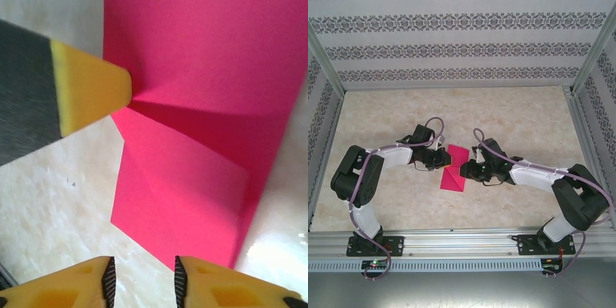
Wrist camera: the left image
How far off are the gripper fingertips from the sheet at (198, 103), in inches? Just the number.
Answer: 3.4
